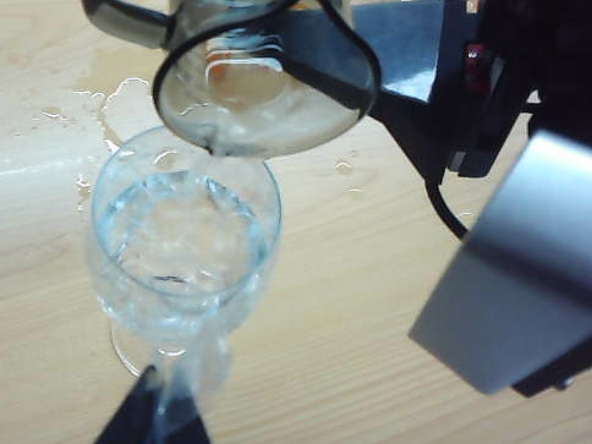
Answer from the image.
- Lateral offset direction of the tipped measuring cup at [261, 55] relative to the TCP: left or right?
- Right.
